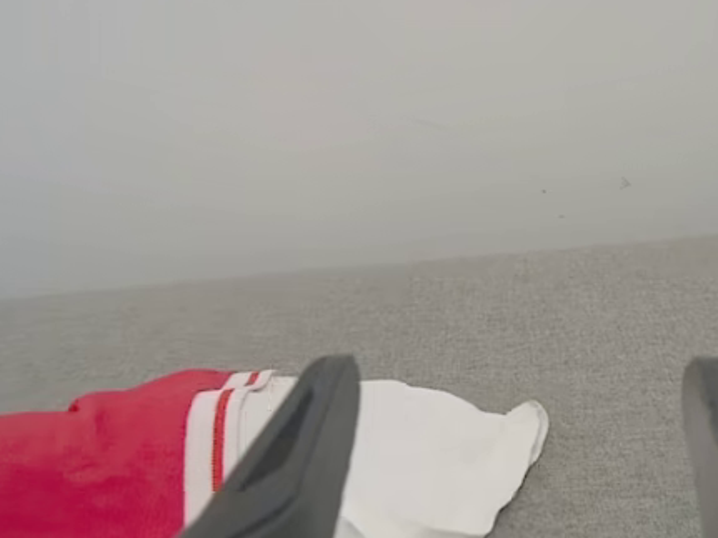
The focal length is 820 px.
**Does the spot at column 75, row 134 fall at a range of less than 100 cm from the camera? Write 1 for yes and 0 for no.**
1

**Depth comparison between the spot at column 565, row 335 and the spot at column 252, row 130: which is farther?**
the spot at column 252, row 130

**I need to know: is the spot at column 583, row 14 over 40 cm from the camera? Write 1 for yes and 0 for no.**
1

**How long would a straight line from the spot at column 75, row 134 to the spot at column 565, row 335 be?**
roughly 42 cm

**Distance of the spot at column 170, row 320 relative to the spot at column 239, row 155?**
roughly 22 cm

**Find the distance between the spot at column 252, row 130 and the spot at column 583, row 14.**
roughly 25 cm

**Depth to the spot at column 239, row 155, please.**
roughly 63 cm

**How much further away from here is the spot at column 440, row 217 than the spot at column 170, row 320?**
roughly 20 cm

